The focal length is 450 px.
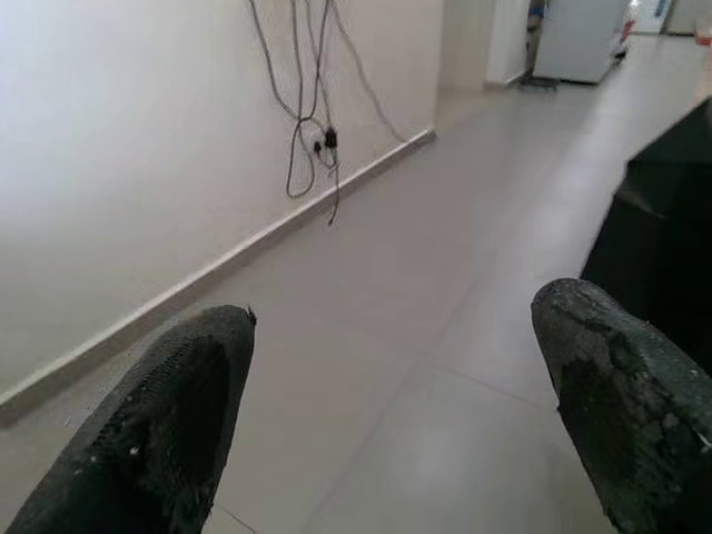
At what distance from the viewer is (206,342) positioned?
0.080 m

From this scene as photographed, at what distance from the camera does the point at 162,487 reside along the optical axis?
65 mm

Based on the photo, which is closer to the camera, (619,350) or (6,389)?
(619,350)

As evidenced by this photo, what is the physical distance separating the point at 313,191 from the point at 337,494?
102.0 cm

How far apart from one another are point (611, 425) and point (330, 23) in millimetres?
1513

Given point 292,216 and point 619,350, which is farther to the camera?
point 292,216

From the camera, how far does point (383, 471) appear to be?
0.864 m

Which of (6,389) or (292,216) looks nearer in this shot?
(6,389)

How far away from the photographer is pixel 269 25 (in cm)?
118.1

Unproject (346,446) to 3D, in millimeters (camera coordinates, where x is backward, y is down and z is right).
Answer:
(-900, 369, -21)

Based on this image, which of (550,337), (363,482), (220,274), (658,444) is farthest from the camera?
(220,274)

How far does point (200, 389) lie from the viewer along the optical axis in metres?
0.074

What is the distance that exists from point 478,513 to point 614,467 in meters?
0.870

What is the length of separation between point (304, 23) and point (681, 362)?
141.8 centimetres

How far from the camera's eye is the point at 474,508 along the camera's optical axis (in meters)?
0.815

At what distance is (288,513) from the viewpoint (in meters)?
0.814

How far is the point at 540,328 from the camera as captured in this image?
98mm

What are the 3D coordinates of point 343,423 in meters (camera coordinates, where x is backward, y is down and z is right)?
(-0.937, 0.335, -0.029)

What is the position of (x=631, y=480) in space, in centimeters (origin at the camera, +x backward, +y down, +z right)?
(-6.8, 3.3, 4.1)

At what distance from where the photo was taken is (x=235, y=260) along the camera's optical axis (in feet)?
4.448

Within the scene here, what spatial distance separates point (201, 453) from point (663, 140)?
2.211ft

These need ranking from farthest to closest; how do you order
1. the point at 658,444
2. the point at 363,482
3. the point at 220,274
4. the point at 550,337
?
the point at 220,274, the point at 363,482, the point at 550,337, the point at 658,444

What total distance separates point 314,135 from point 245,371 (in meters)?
1.466
